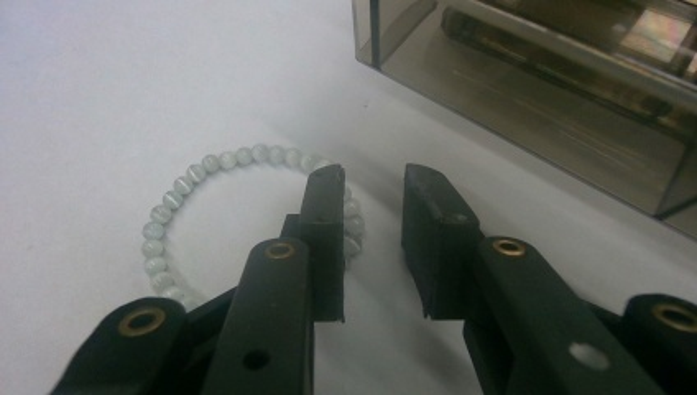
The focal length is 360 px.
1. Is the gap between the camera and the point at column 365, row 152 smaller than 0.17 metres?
yes
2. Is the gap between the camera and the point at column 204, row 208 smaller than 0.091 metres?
no
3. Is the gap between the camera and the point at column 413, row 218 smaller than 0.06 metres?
no
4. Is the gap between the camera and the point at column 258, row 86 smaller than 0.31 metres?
yes
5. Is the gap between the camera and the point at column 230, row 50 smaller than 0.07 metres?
no
